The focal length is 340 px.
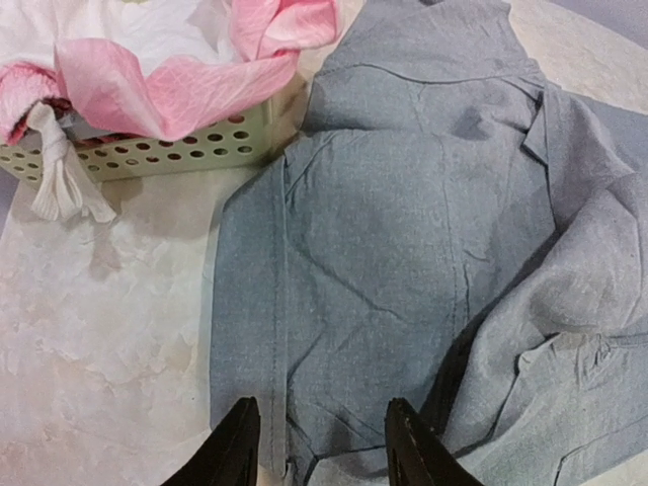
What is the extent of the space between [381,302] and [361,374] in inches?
1.47

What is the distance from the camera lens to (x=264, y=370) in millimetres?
161

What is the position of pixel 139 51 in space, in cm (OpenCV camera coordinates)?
(-13.9, -14.2, 21.2)

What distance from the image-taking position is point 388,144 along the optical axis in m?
0.195

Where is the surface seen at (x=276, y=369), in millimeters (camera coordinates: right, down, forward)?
(-22, 65, 161)

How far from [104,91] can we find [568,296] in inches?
8.69

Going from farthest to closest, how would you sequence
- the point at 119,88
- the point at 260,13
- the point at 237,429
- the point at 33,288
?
the point at 33,288, the point at 260,13, the point at 119,88, the point at 237,429

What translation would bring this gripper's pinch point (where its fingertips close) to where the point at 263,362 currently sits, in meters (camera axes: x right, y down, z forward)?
(-0.029, 0.010, 0.070)

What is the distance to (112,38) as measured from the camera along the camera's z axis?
0.232m

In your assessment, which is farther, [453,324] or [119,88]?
[453,324]

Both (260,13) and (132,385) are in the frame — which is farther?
(132,385)

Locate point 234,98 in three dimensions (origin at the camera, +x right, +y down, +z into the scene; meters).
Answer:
(-0.035, -0.056, 0.128)

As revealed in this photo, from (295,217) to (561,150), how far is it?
21.1 centimetres

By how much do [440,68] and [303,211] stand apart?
0.177 m

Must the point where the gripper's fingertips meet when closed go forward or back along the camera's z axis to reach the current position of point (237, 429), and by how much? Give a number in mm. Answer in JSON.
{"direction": "back", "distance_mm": 20}

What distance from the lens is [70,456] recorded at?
0.144 metres

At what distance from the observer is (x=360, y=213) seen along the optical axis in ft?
0.595

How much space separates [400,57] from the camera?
0.250m

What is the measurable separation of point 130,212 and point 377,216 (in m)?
0.156

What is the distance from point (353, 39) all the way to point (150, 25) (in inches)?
7.14

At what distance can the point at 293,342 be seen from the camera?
0.548 feet

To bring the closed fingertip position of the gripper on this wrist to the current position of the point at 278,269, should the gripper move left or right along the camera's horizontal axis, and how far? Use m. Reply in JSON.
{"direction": "left", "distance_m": 0.023}

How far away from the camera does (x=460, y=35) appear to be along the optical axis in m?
0.275

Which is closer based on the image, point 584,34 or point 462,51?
point 462,51

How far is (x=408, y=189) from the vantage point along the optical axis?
0.604 feet

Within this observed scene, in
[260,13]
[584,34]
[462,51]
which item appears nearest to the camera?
[260,13]

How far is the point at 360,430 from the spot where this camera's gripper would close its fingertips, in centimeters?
7.4
